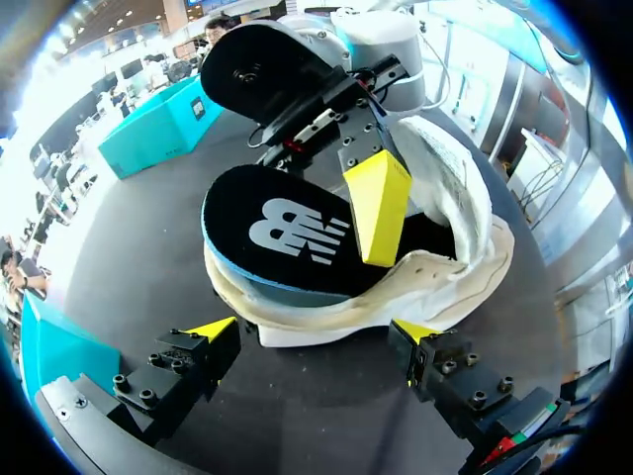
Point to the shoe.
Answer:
(465,228)

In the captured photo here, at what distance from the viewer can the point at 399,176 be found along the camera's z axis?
0.079 meters

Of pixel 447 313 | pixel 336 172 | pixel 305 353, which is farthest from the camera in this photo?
pixel 336 172

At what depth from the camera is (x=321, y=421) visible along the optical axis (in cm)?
13.4

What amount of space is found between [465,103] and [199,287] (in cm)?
361.5

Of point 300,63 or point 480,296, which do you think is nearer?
point 300,63

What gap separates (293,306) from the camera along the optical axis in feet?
0.351

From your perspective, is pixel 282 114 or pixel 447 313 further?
pixel 447 313

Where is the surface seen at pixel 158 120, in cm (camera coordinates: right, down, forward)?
(-31.9, -25.0, 28.3)

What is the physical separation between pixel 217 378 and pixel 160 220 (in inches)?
12.05

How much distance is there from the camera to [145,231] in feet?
0.872

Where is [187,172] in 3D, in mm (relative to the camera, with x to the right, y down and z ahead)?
(-245, -134, 333)

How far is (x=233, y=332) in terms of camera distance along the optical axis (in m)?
0.097

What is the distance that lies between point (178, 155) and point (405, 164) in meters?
0.485

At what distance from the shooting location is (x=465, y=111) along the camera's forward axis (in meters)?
2.019

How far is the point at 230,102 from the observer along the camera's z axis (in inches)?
4.23

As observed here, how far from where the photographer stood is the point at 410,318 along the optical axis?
13.4 cm

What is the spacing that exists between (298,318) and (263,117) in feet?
0.434
